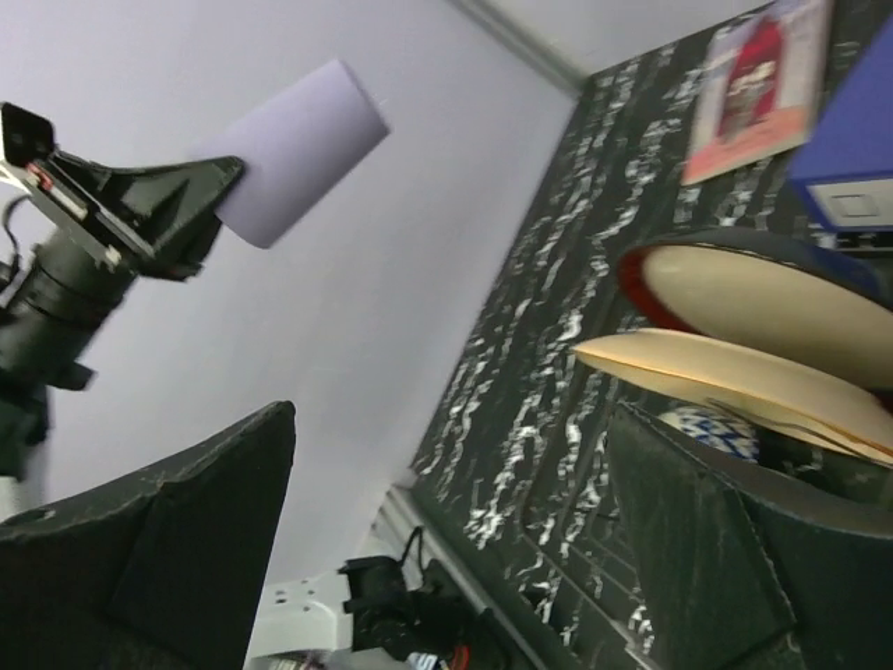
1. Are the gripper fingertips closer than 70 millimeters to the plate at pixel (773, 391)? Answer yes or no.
no
